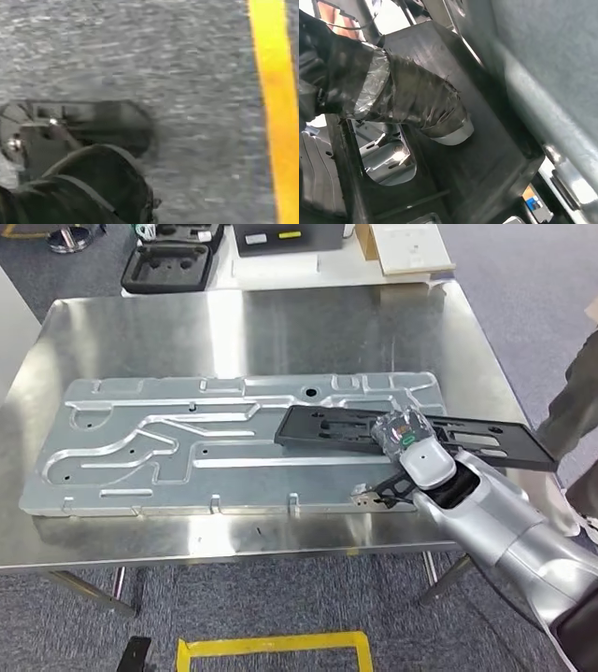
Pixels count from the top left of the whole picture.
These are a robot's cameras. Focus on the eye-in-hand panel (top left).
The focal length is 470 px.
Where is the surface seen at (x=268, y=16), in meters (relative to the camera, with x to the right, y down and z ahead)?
(0.052, -0.043, 0.214)

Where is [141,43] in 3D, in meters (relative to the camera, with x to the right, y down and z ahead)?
(-0.004, -0.034, 0.229)

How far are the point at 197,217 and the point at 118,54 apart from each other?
9.1 centimetres

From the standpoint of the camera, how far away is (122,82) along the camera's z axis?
23.5 centimetres

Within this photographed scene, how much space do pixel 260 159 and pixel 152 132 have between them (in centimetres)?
5.2

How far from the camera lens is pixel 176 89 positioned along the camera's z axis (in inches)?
9.10

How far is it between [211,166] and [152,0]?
8.5 centimetres

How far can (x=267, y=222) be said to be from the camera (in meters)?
0.239

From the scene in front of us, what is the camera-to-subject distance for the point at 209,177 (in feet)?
0.784

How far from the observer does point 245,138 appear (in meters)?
0.231

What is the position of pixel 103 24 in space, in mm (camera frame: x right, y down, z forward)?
(-23, -44, 230)

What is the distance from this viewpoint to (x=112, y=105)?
0.239m

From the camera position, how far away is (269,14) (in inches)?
8.42

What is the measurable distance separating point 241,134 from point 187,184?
38mm

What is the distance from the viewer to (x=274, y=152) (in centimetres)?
23.0

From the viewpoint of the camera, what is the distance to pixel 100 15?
22.9cm
